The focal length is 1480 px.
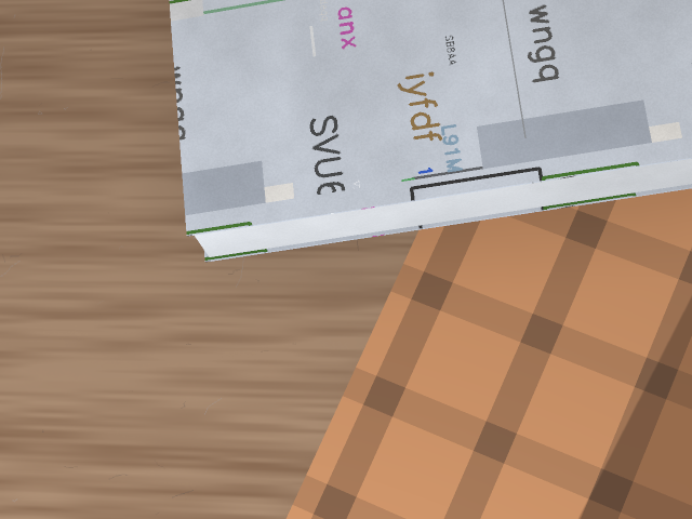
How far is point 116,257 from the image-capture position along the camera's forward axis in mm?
620

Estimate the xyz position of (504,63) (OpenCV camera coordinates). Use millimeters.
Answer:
(63, -78, 588)

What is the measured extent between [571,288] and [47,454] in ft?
0.72

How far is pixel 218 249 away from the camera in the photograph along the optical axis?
0.60 m

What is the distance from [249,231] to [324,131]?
0.05 metres

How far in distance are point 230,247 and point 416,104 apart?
95 mm

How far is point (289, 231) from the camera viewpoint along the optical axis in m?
0.59

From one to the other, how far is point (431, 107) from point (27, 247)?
0.599 feet

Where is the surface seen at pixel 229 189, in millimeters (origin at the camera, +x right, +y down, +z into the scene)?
(-46, -28, 587)

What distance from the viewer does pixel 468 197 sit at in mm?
581

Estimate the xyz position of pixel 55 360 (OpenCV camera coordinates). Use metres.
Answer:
(-0.120, 0.042, 0.609)

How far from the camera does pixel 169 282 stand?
0.61 metres

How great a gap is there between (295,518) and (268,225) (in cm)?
11.5

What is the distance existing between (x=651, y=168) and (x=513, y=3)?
0.286ft

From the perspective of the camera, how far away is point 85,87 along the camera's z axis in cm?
64.9

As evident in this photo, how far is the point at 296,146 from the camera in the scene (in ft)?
1.93

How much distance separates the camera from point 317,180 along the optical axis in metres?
0.58

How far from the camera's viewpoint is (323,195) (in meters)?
0.58
